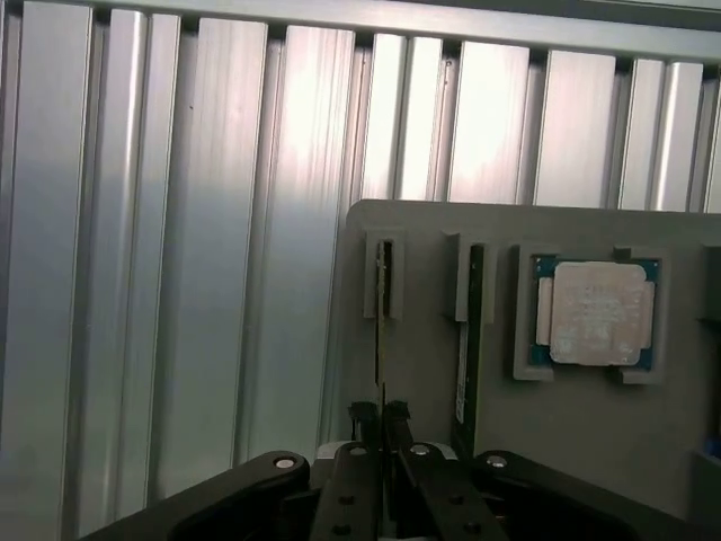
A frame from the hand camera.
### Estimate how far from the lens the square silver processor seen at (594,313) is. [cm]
From the viewpoint of this photo, the square silver processor seen at (594,313) is 18.2 centimeters away.

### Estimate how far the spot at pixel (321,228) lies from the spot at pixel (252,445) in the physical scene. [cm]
Taking depth into account, the spot at pixel (252,445) and the spot at pixel (321,228) are 10.5 centimeters apart.

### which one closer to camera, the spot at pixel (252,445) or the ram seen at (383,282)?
Comparing the spot at pixel (252,445) and the ram seen at (383,282), the smaller distance from the camera belongs to the ram seen at (383,282).

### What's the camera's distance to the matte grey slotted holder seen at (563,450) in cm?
Seen from the camera, the matte grey slotted holder seen at (563,450) lies at a depth of 19.6 centimeters.

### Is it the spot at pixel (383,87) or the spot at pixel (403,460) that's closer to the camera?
In the comparison between the spot at pixel (383,87) and the spot at pixel (403,460), the closer to the camera is the spot at pixel (403,460).

